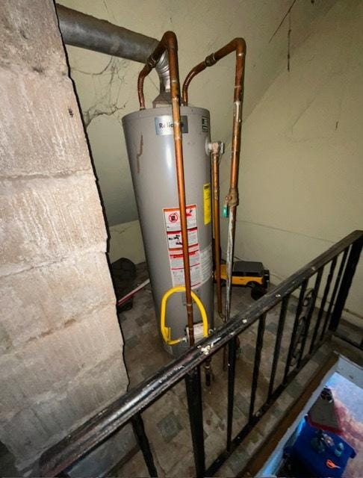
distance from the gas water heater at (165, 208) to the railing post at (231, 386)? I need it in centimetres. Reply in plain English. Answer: Straight-line distance, the gas water heater at (165, 208) to the railing post at (231, 386): 98.7 centimetres.
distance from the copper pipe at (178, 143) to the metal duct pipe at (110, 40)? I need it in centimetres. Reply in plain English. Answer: Straight-line distance, the copper pipe at (178, 143) to the metal duct pipe at (110, 40): 55.6 centimetres.
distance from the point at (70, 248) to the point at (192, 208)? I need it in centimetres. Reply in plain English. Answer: Straight-line distance, the point at (70, 248) to the point at (192, 208): 79.2 centimetres.
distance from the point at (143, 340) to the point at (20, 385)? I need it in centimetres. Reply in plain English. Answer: Straight-line distance, the point at (143, 340) to the point at (20, 385): 129.7 centimetres.
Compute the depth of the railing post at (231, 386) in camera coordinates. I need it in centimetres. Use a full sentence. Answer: The camera is separated from the railing post at (231, 386) by 107.2 centimetres.
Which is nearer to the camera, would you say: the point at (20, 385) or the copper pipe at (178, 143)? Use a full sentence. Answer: Between the copper pipe at (178, 143) and the point at (20, 385), the nearer to the camera turns out to be the point at (20, 385).
